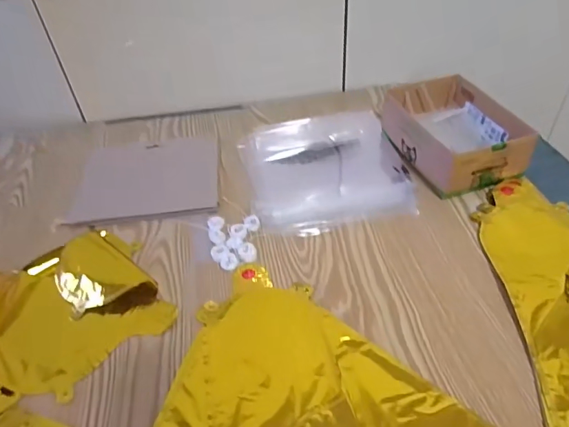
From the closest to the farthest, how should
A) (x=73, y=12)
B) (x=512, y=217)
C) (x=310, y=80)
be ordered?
(x=512, y=217)
(x=73, y=12)
(x=310, y=80)

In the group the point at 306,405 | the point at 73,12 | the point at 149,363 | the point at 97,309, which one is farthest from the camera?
the point at 73,12

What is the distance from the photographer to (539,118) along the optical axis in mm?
892

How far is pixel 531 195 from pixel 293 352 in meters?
0.363

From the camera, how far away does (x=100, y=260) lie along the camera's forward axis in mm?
507

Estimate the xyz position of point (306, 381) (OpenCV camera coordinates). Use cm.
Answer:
(2.0, 15.2, 39.4)

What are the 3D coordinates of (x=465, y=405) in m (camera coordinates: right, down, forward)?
(0.154, 0.164, 0.372)

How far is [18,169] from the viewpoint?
660 mm

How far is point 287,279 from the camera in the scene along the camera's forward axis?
0.485 metres

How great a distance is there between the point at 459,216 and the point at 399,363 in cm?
22.3

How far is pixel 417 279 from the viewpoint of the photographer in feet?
1.559

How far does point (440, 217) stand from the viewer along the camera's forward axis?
1.786ft

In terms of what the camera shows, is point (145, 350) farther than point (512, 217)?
No

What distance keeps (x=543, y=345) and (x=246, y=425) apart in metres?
0.280

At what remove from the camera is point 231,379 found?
0.399 metres

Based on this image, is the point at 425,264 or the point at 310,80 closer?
the point at 425,264

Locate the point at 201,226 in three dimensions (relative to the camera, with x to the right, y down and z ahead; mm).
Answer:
(-105, 16, 552)

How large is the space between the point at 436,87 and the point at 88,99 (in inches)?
22.56

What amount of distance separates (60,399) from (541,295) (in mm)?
470

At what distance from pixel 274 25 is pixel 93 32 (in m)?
0.289

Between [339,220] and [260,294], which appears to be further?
[339,220]

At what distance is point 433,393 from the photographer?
0.378 m

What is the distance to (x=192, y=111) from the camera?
78.2cm
